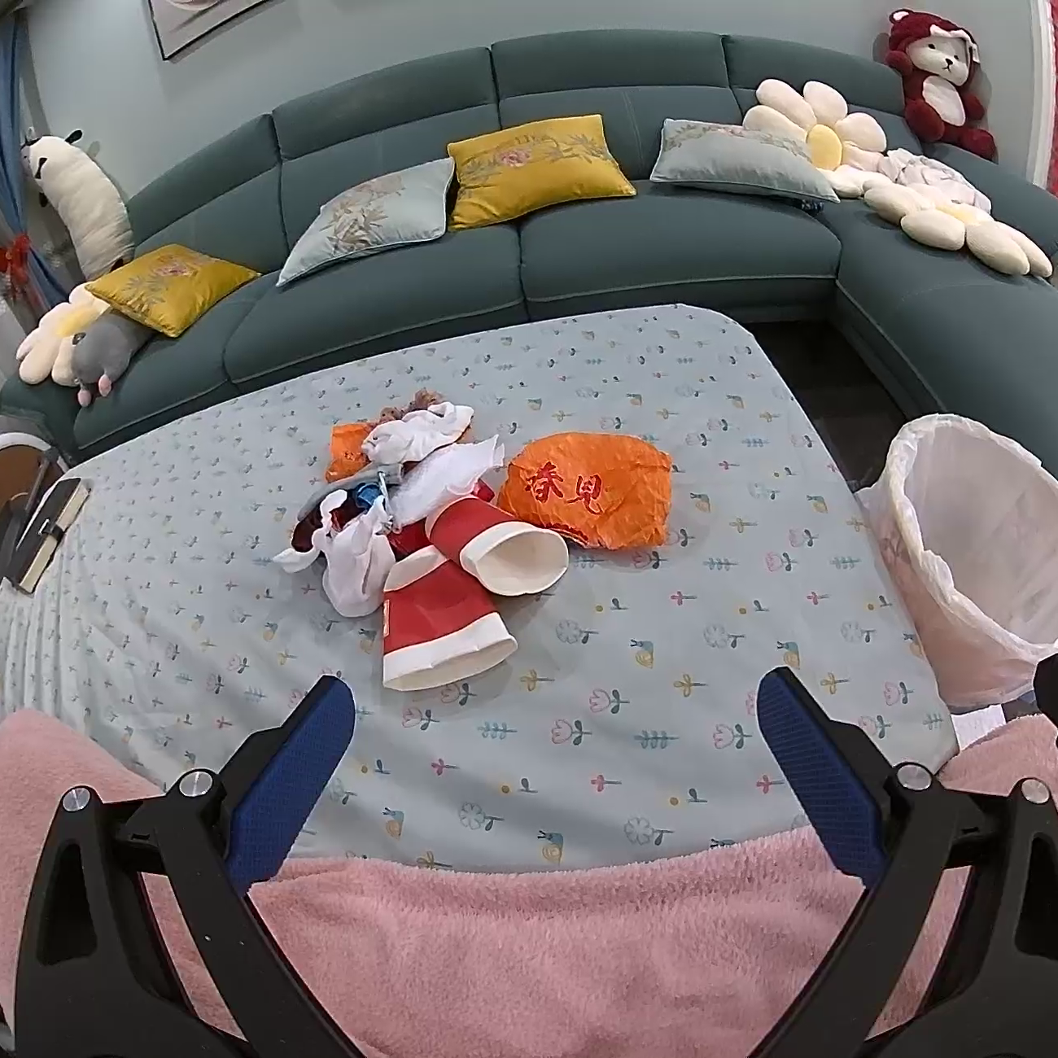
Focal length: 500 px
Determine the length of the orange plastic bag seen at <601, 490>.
Approximately 129mm.
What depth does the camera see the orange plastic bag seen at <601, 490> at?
Approximately 379mm.
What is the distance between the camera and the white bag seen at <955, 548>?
Approximately 445mm.
